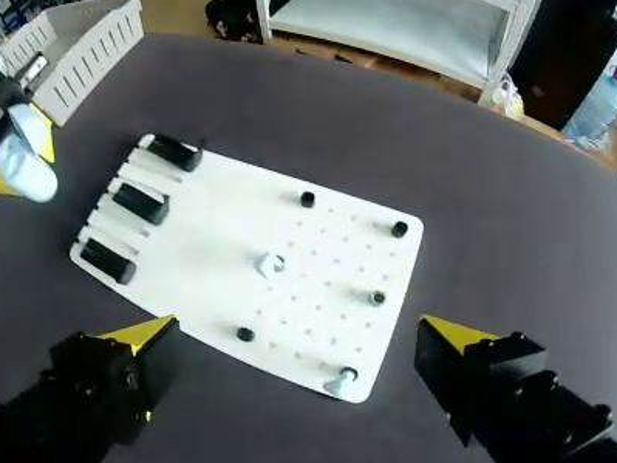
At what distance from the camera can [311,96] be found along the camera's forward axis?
0.34 m

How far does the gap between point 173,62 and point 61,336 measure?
1.212ft

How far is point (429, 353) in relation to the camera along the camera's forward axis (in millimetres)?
97

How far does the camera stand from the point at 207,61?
37.7cm

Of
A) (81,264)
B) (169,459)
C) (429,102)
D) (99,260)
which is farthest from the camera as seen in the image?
(429,102)

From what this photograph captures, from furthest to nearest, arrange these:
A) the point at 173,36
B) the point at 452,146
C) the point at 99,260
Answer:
the point at 173,36
the point at 452,146
the point at 99,260

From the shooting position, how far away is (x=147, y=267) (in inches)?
10.13

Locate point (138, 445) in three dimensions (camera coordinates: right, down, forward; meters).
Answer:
(-0.140, 0.181, 0.202)

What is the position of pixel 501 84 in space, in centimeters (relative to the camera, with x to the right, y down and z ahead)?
(85.3, -62.9, 114.7)

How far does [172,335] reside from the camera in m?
0.09

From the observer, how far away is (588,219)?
27.1cm

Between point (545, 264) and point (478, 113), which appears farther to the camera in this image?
point (478, 113)

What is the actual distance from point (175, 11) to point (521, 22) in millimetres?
2149

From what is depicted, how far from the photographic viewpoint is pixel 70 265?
0.867 ft

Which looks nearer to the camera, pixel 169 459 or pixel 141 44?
pixel 169 459

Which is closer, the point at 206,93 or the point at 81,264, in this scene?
the point at 81,264

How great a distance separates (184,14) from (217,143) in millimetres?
2143

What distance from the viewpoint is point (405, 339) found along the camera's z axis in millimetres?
237

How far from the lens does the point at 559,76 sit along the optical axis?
102.6cm

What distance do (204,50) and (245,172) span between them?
23.5 centimetres

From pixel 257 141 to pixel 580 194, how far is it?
375 mm

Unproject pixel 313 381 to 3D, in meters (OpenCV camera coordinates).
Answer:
(0.003, 0.110, 0.222)

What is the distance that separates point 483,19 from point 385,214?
69.13 inches
